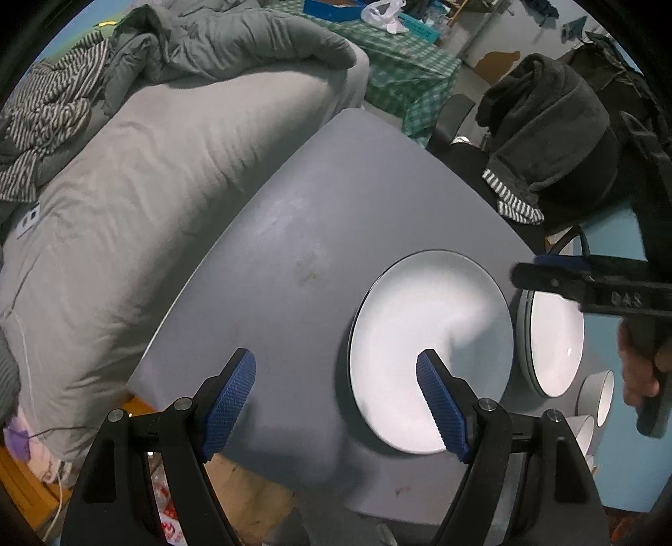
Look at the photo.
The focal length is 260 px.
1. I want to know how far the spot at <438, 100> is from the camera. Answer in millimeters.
956
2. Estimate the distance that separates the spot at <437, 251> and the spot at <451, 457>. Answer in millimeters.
212
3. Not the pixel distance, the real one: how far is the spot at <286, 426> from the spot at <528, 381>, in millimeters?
259
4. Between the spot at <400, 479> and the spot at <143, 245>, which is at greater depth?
spot at <143, 245>
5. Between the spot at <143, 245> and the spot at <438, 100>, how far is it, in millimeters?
1337
